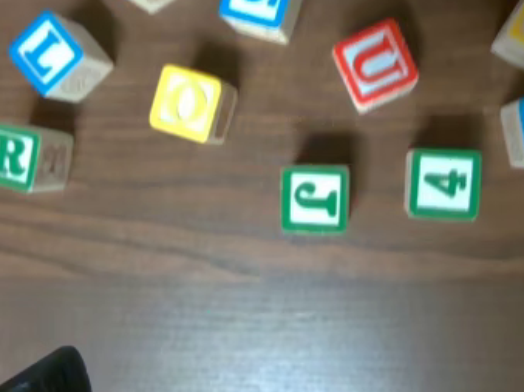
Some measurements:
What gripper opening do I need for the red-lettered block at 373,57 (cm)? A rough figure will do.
My estimate is 3 cm.
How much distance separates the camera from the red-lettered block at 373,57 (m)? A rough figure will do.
About 0.22 m.
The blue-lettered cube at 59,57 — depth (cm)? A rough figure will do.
That's 24 cm.
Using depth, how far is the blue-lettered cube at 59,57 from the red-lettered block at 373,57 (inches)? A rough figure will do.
About 6 in, straight-line.
